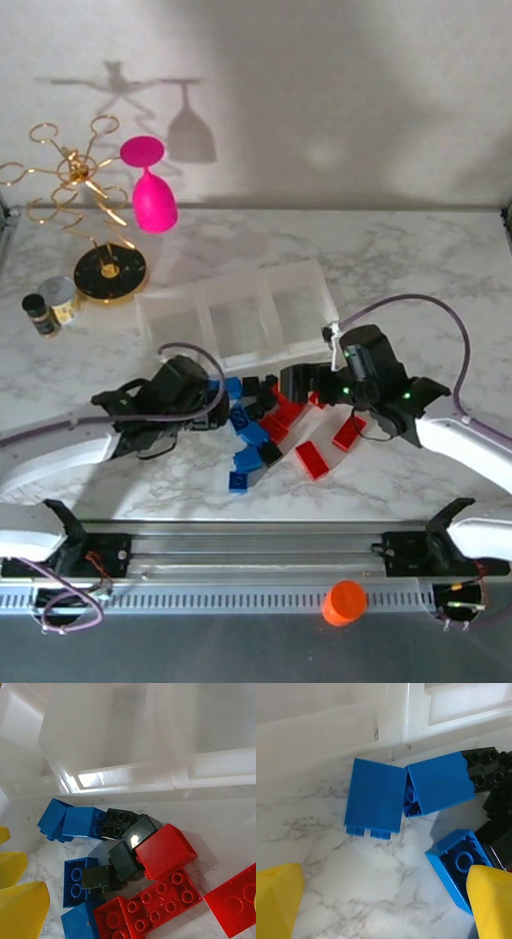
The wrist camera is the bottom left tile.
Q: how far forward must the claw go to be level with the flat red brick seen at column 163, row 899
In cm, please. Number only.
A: 5.8
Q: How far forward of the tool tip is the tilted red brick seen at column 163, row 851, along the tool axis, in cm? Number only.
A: 7.4
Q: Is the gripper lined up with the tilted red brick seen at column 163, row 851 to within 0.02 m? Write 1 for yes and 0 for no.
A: 0
